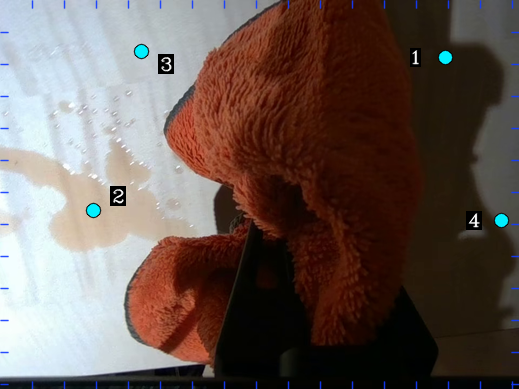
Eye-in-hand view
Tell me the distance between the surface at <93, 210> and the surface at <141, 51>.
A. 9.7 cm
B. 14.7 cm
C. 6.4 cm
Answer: A. 9.7 cm
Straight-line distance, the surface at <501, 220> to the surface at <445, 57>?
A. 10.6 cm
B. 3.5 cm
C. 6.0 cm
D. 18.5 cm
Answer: A. 10.6 cm
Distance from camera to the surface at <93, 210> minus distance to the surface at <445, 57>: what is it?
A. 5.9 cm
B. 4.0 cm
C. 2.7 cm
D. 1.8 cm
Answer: B. 4.0 cm
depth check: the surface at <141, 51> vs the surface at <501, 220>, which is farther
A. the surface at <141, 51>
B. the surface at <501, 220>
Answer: B. the surface at <501, 220>
